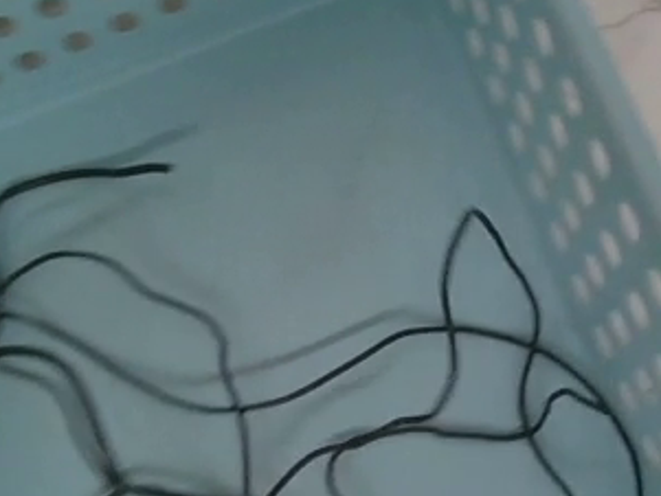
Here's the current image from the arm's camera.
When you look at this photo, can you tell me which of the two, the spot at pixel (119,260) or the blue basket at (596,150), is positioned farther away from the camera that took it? the spot at pixel (119,260)
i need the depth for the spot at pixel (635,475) around 215 millimetres
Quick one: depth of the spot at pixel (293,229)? around 253 millimetres
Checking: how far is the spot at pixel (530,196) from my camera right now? around 233 millimetres
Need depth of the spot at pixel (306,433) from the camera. around 234 millimetres
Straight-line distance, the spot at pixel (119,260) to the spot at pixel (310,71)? around 80 millimetres
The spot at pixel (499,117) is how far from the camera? around 240 millimetres
